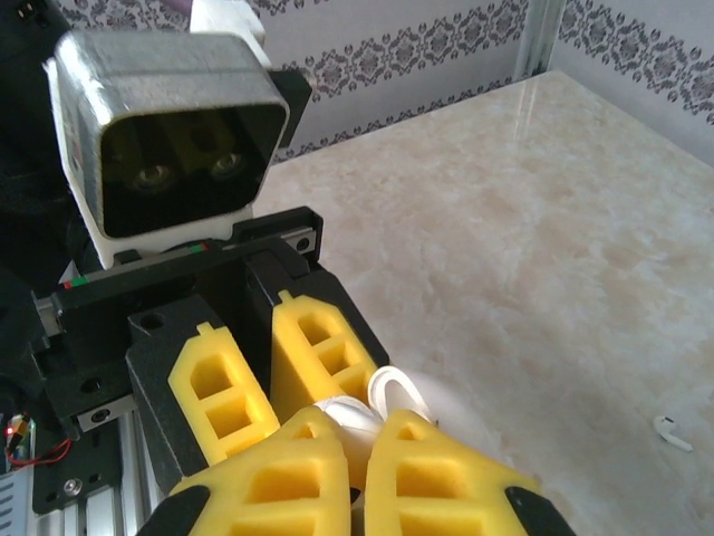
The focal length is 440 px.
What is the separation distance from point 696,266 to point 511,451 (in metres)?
0.29

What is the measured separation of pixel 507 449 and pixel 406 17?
22.95 inches

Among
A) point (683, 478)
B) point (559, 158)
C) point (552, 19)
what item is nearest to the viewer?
point (683, 478)

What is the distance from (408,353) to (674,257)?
12.26 inches

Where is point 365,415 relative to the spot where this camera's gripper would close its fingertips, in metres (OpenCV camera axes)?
(0.001, -0.007, -0.005)

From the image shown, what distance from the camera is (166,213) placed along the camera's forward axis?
11.1 centimetres

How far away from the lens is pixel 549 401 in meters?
0.39

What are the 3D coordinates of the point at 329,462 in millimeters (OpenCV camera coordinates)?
(-4, 31, 70)

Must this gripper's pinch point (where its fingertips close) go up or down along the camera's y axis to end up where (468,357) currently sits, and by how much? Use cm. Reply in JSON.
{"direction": "down", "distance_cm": 4.7}

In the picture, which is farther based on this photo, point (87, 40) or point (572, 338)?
point (572, 338)

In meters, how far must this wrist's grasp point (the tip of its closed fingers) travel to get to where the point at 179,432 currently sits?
0.04

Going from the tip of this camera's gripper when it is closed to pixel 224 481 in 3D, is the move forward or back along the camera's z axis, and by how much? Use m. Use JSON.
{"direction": "back", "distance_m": 0.029}

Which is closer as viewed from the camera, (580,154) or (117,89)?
(117,89)

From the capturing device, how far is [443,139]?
0.64m

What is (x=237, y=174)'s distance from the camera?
112mm

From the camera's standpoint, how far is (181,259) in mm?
136

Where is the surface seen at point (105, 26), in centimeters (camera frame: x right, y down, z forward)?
(-28.5, -27.9, 49.2)

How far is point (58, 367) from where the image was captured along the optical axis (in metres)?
0.13

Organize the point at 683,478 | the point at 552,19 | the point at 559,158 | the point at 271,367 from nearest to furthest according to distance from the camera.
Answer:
the point at 271,367 < the point at 683,478 < the point at 559,158 < the point at 552,19

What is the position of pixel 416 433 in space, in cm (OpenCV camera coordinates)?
(1.1, 3.0, 8.1)

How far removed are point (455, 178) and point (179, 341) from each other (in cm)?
52.0

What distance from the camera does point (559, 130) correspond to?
0.62m

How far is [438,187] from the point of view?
575 mm

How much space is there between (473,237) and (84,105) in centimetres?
47.5

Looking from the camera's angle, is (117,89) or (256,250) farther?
(256,250)

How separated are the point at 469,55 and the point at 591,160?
28.2 cm

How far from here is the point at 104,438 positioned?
0.40 m
